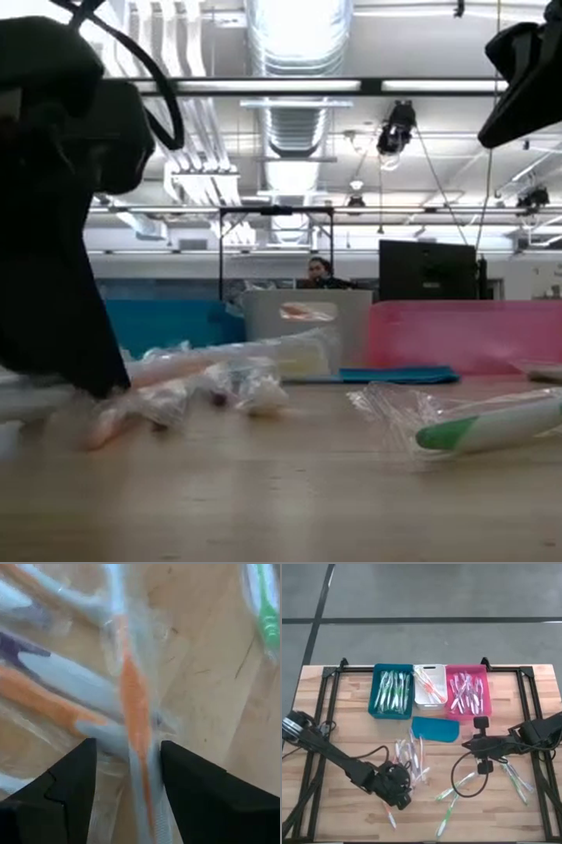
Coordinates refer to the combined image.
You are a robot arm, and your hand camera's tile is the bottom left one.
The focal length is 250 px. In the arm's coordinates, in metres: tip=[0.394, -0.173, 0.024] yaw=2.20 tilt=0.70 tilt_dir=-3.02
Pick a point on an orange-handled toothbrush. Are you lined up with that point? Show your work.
Orange-handled toothbrush: at (135, 708)
Spot straight below the gripper: (129, 750)
Error right in the image ~ 0.002 m
Error up in the image ~ 0.018 m
Image right, in the arm's axes = (cos(yaw), sin(yaw)) = (cos(2.20), sin(2.20)) = (-0.589, 0.808)
Image up, in the arm's axes = (-sin(yaw), cos(yaw)) = (-0.808, -0.589)
Move = error right * image right + error up * image up = 0.002 * (-0.589, 0.808) + 0.018 * (-0.808, -0.589) = (-0.016, -0.009) m
Target = tip + move = (0.394, -0.173) + (-0.016, -0.009) = (0.378, -0.182) m
Length of the move = sqrt((-0.016)**2 + (-0.009)**2) = 0.018 m
Lined up (within 0.02 m)? 0.018 < 0.02, so yes
